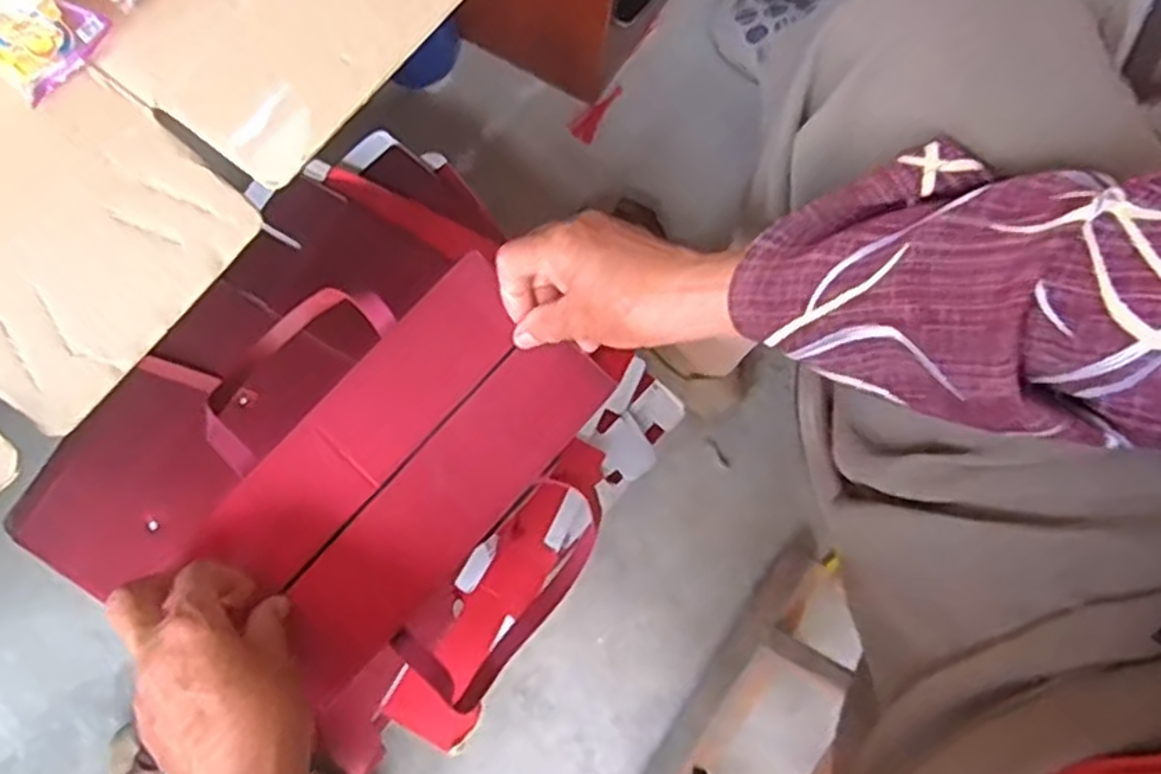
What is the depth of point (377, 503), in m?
0.470
